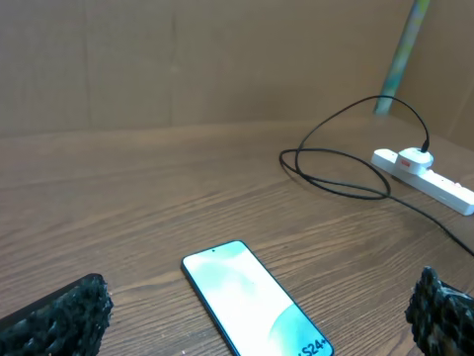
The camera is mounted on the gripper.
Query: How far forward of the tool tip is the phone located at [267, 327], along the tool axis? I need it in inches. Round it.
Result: 5 in.
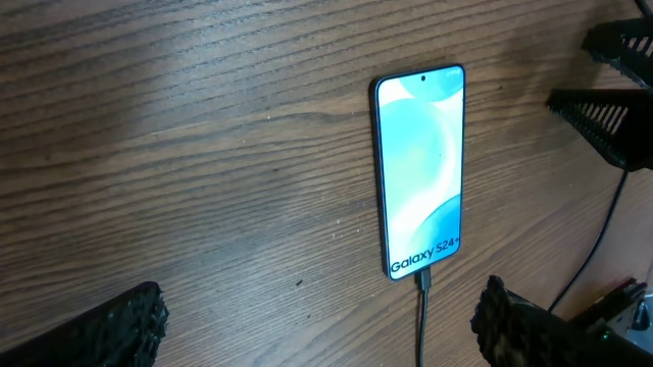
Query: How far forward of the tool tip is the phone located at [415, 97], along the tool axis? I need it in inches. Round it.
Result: 6 in.
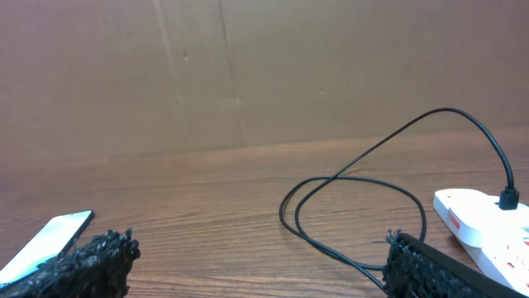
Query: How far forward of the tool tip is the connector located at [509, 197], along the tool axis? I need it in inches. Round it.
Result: 6 in.
